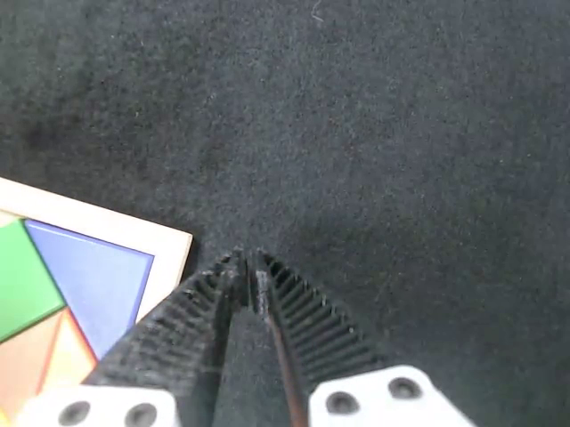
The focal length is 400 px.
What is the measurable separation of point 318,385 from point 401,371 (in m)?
0.017

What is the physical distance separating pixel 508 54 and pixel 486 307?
0.102 meters

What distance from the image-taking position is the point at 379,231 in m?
0.159

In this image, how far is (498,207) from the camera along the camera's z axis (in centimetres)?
16.2

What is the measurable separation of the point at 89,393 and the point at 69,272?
0.085 m

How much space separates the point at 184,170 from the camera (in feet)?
0.517

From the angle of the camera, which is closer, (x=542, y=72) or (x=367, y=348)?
(x=367, y=348)

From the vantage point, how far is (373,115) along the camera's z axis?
161mm

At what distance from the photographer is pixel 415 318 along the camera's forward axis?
0.159 meters

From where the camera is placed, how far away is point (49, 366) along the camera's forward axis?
0.477 ft

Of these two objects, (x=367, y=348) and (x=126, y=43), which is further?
(x=126, y=43)

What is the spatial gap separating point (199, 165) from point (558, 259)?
0.148 meters

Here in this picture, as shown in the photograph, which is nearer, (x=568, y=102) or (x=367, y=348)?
(x=367, y=348)

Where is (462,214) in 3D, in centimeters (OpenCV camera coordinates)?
(7.3, 0.3, 16.1)

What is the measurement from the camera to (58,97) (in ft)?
0.514

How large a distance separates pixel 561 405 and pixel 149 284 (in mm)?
169

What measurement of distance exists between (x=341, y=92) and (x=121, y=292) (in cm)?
11.3

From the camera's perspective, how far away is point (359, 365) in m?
0.086

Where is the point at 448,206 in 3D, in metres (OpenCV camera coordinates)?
(0.067, 0.000, 0.161)

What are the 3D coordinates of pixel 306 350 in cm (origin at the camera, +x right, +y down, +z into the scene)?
(0.6, 3.2, 8.9)

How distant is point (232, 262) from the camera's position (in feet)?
0.403
